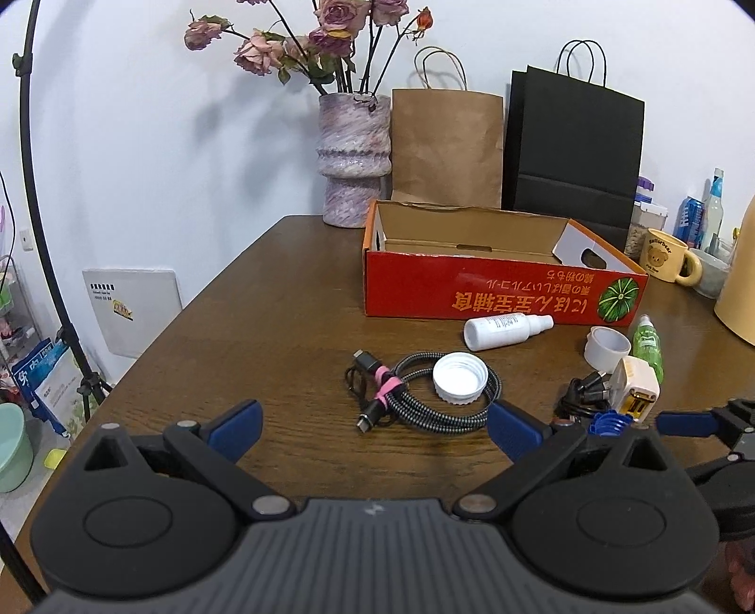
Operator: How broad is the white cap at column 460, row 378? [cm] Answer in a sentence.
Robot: The real width of the white cap at column 460, row 378 is roughly 4.2 centimeters.
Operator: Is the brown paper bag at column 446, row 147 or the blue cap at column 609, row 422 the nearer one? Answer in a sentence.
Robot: Between the brown paper bag at column 446, row 147 and the blue cap at column 609, row 422, the one more in the foreground is the blue cap.
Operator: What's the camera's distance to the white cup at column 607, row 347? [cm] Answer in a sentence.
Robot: The z-distance from the camera to the white cup at column 607, row 347 is 27.0 centimeters.
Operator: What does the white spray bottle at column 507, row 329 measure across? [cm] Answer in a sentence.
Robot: For the white spray bottle at column 507, row 329, the width is 2.8 centimeters.
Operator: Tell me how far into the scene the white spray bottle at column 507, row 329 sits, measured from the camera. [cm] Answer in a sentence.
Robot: From the viewpoint of this photo, the white spray bottle at column 507, row 329 is 29.8 centimeters away.
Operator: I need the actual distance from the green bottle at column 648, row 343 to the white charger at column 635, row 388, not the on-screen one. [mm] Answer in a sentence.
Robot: Measured in 3D, the distance from the green bottle at column 648, row 343 to the white charger at column 635, row 388 is 100 millimeters.
